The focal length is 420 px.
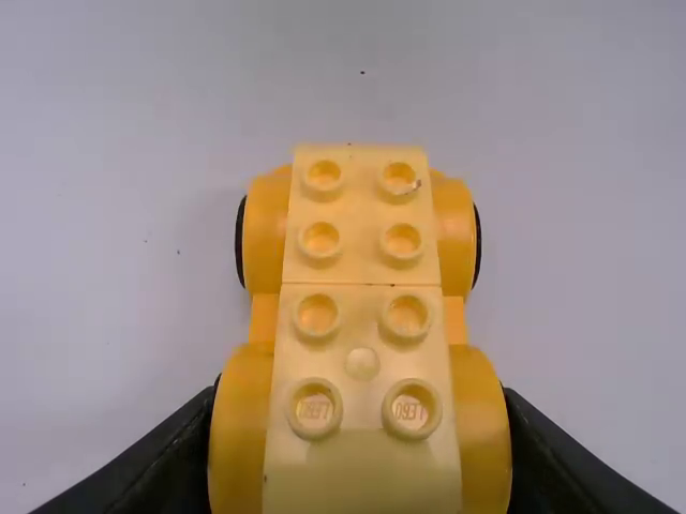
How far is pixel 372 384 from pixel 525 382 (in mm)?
63

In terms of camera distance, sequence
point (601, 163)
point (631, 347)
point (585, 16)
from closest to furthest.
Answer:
point (631, 347) < point (601, 163) < point (585, 16)

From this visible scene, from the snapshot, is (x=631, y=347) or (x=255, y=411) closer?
(x=255, y=411)

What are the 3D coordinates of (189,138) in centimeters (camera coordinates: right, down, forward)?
(-6.0, -4.5, 15.3)

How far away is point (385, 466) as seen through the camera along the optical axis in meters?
0.066

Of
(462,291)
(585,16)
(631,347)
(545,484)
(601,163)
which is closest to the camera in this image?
(545,484)

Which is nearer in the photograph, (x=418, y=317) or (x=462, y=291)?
(x=418, y=317)

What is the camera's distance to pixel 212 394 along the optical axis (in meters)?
0.087

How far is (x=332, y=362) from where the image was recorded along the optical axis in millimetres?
72

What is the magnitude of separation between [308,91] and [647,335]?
0.476 feet

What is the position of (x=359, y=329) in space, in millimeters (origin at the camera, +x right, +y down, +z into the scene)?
(1, 12, 75)

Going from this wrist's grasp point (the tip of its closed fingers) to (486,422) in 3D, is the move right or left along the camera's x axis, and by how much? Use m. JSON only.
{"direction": "right", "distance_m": 0.023}

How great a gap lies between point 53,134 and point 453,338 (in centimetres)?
15.8

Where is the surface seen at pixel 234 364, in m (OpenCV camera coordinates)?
(-0.023, 0.020, 0.080)

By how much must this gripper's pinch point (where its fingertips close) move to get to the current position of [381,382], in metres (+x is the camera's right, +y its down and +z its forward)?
(0.004, -0.014, -0.024)

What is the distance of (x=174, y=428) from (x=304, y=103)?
130 millimetres

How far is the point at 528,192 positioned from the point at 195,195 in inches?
4.52

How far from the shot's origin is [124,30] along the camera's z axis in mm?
182

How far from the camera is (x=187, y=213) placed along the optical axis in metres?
0.137

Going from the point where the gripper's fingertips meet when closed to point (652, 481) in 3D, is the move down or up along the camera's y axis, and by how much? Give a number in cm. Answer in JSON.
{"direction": "down", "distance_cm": 2.1}

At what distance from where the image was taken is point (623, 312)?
12.6cm

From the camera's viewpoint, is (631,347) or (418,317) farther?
(631,347)

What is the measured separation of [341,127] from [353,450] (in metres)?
0.122

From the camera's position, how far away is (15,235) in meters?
0.131

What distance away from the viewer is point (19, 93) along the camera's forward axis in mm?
161

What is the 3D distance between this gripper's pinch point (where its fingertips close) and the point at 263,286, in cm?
3.6

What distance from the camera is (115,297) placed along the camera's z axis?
0.122m
